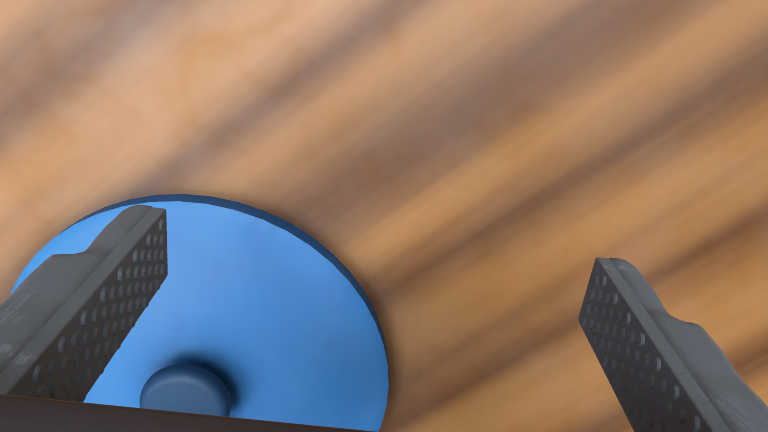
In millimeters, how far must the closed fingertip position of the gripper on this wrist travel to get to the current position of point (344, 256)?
87

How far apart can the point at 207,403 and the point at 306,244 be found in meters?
0.075

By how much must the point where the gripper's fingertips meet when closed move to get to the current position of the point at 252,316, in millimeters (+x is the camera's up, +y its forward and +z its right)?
(-27, 84, -52)

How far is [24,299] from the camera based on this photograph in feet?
0.371

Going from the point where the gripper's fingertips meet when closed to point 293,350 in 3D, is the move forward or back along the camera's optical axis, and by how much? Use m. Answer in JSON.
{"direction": "forward", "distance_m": 0.090}

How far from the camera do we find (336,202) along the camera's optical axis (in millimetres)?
241

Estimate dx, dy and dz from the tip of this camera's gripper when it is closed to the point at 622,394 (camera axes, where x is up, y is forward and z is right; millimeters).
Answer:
(-27, -26, 54)

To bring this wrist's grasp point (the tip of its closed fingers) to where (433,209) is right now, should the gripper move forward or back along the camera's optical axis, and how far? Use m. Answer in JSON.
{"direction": "forward", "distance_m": 0.078}

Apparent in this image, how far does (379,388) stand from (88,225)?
0.438 feet

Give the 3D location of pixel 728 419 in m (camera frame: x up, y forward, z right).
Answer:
(-0.035, 0.105, 0.058)

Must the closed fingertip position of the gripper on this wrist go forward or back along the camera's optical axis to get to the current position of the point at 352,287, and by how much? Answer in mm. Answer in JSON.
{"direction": "forward", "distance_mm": 82}

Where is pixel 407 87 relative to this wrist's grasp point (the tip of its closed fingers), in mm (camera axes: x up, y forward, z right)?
(60, 60, 10)

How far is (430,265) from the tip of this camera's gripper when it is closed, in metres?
0.090

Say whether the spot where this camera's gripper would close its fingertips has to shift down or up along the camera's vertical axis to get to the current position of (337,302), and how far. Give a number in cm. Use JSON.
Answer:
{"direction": "down", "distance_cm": 2.1}

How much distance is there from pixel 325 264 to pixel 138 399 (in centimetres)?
10.4

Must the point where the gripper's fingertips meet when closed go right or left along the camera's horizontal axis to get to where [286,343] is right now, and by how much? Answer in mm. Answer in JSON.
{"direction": "left", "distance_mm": 39}

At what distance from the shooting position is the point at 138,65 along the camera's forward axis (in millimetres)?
222

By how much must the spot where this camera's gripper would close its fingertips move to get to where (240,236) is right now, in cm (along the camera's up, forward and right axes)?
(0.5, 7.2, -5.4)

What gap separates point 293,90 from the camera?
8.83 inches

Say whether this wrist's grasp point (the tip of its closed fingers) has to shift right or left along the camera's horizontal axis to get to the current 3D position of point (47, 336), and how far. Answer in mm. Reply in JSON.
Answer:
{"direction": "left", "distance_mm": 56}
